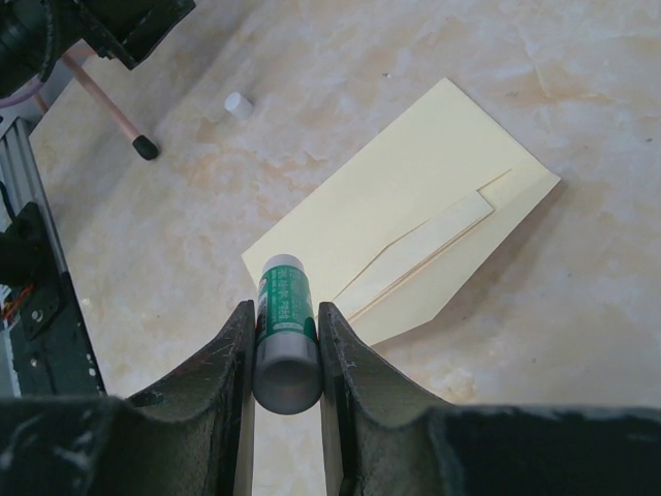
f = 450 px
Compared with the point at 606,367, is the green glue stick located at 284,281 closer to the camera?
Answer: yes
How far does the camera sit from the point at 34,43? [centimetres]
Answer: 37.9 centimetres, roughly.
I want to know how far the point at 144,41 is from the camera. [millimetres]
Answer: It's 398 millimetres away.
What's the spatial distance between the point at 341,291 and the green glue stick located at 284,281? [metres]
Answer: Somewhere around 0.181 metres.
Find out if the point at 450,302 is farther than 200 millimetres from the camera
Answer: yes
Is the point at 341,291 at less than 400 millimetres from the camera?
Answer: yes
